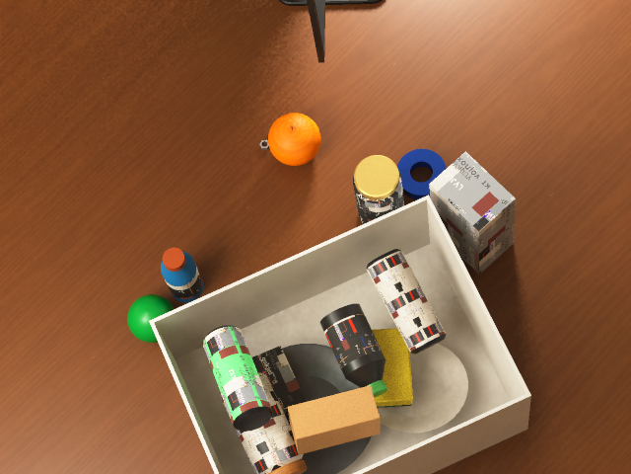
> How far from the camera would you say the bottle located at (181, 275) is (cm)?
~235 cm.
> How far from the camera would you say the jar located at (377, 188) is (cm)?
~233 cm.
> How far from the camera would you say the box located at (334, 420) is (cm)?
~220 cm.
